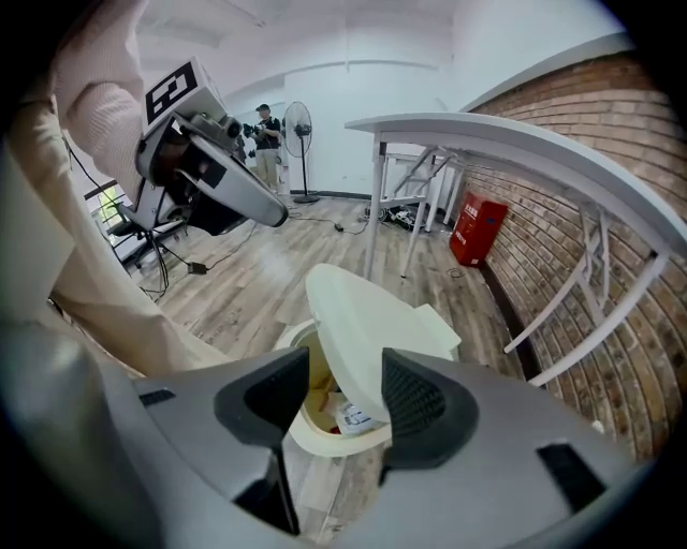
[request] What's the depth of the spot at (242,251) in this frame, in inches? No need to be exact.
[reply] 47 inches
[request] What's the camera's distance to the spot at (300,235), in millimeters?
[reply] 1433 millimeters
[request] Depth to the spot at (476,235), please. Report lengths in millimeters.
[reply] 971 millimeters
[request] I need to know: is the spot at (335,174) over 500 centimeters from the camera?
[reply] no
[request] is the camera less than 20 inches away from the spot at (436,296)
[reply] no
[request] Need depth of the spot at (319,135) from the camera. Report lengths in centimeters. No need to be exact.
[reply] 201 centimeters
